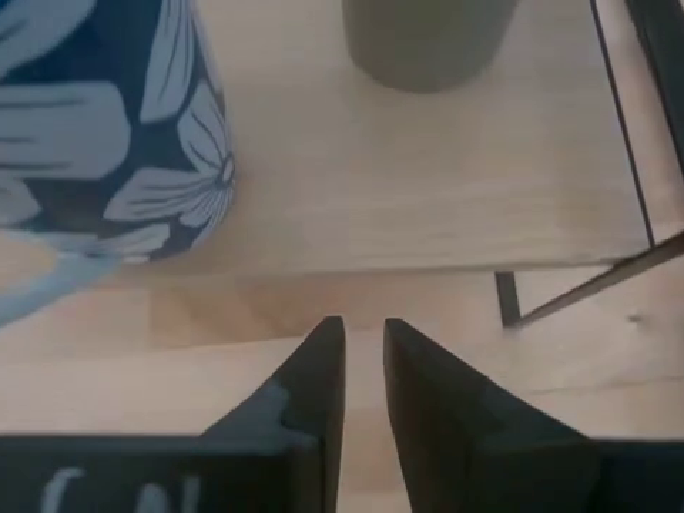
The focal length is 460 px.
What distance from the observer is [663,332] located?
0.916ft

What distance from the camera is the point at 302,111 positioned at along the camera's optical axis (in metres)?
0.170

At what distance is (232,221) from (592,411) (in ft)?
0.771

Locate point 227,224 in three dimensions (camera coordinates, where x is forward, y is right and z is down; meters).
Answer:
(0.159, -0.040, -0.011)

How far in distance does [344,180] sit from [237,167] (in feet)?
0.127

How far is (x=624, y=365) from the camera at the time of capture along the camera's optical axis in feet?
0.904

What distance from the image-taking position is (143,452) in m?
0.038

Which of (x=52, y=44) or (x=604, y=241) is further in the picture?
(x=604, y=241)

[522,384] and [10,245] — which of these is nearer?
[10,245]

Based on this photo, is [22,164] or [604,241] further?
[604,241]

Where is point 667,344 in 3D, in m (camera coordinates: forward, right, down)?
(0.277, 0.192, 0.052)

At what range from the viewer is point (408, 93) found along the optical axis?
6.66 inches

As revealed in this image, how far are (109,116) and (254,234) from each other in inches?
3.08

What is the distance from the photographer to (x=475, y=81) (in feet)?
0.553

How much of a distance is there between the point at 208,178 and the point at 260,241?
3.3cm

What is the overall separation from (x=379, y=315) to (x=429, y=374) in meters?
0.218

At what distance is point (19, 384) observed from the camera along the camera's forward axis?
29.5cm

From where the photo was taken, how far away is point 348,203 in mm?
158

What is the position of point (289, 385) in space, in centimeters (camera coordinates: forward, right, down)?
(7.4, -0.8, 2.1)

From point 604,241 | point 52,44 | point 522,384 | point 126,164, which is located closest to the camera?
point 52,44

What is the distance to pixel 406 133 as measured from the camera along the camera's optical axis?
0.165m

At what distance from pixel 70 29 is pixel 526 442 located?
84mm

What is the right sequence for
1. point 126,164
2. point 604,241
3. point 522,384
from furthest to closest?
1. point 522,384
2. point 604,241
3. point 126,164
